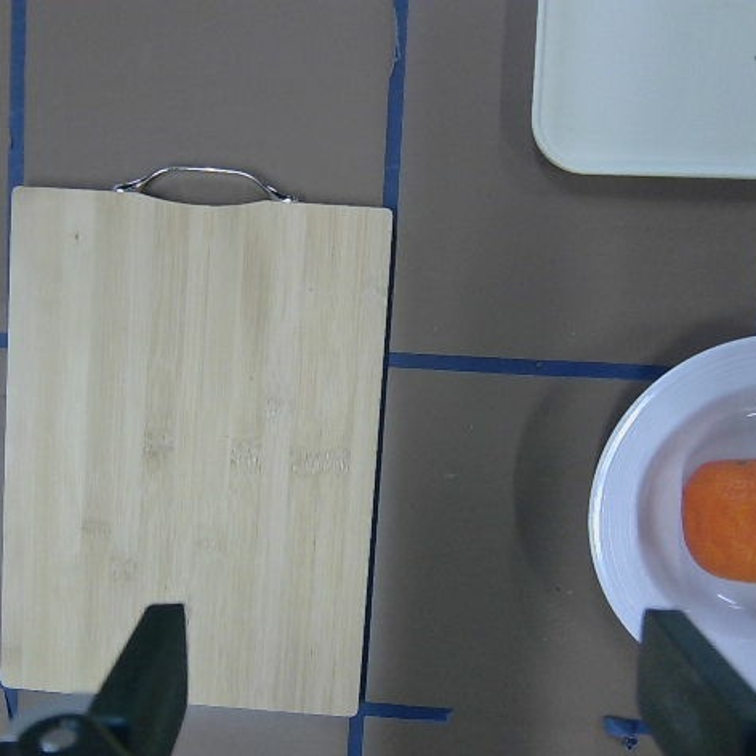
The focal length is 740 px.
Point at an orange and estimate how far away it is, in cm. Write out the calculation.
Pixel: (745, 508)
Opposite edges: (748, 460), (748, 580)
Apparent size = 580 − 460 = 120 px
True size ≈ 7.1 cm
Depth = focal length × true size ÷ apparent size = 740 × 7.1 ÷ 120 = 43.8 cm
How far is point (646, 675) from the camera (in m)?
0.145
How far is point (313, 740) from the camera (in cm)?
50.6
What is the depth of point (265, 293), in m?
0.471
